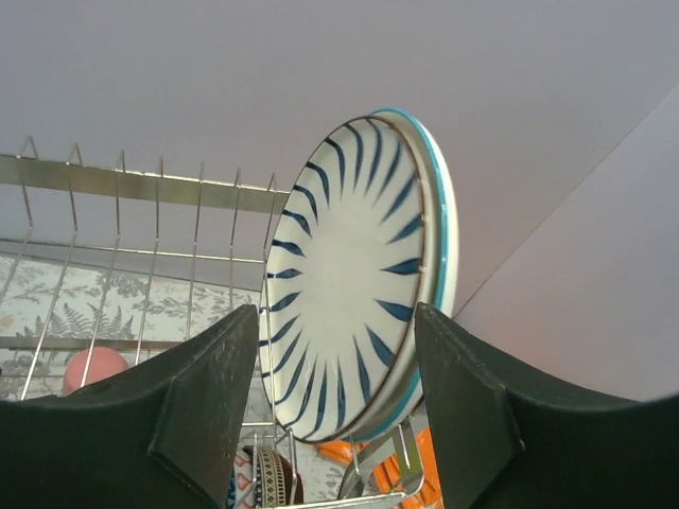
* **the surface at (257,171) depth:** 569 millimeters
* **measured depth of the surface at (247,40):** 443 millimeters
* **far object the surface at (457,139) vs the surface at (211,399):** the surface at (457,139)
